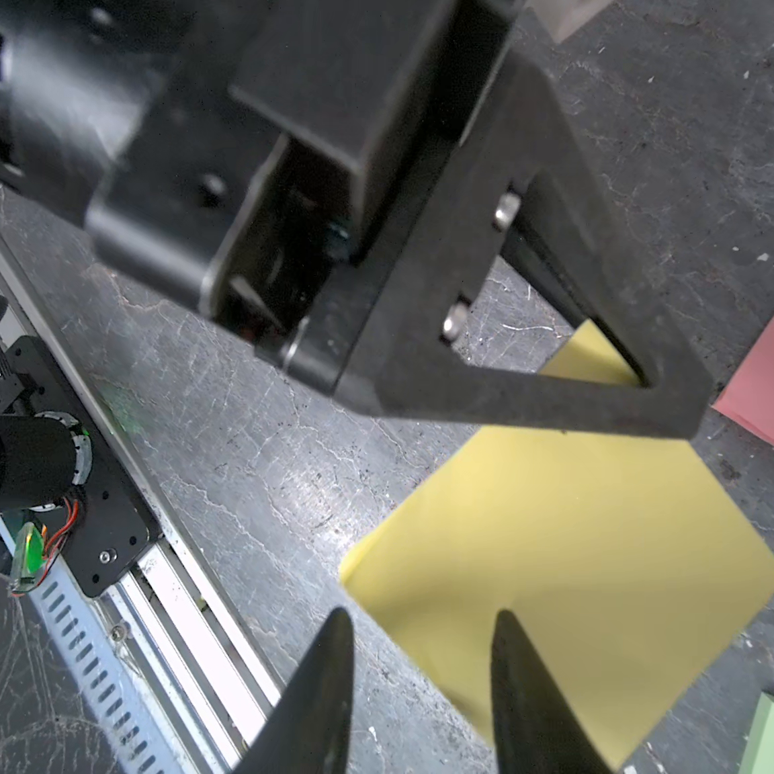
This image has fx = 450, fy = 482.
What is the forward (approach-axis) distance from the jaw tips to the thin yellow page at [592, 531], in mm? Return JSON.
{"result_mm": 15}
Would the jaws have to travel up or down in the wrist-cam image to be aimed directly at the thin yellow page? Return JSON.
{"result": "up"}
Left/right offset of the thin yellow page with respect to the end effector, in mm? Return JSON. Count right as positive.
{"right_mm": 37}
